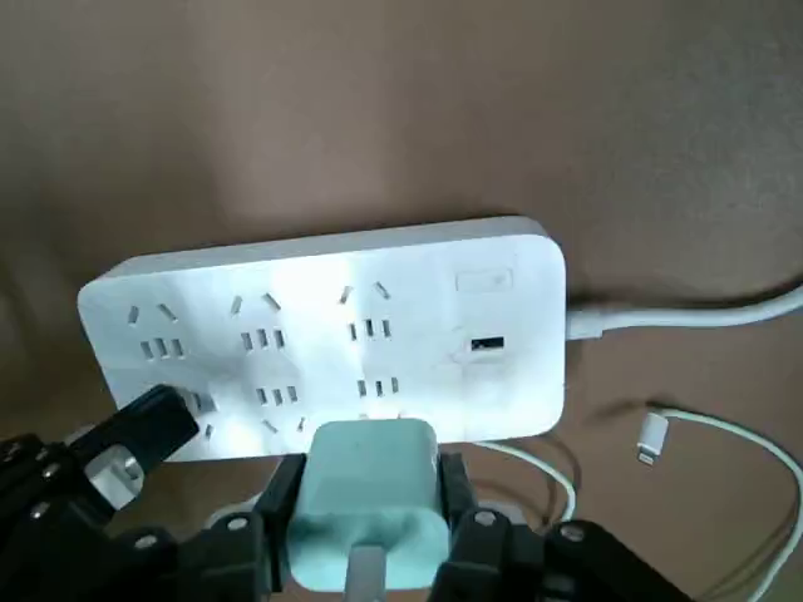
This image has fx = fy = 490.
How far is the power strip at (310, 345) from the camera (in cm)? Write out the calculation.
Physical span ≈ 18.1 cm
Edges: (99, 365), (564, 323)
Span in pixels = √((564 - 99)² + (365 - 323)²) = 467 px
Depth = focal length · physical span / span in pixels = 490 · 18.1 / 467 = 19.0 cm
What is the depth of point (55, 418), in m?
0.23
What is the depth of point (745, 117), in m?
0.18
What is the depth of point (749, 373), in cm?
22.1
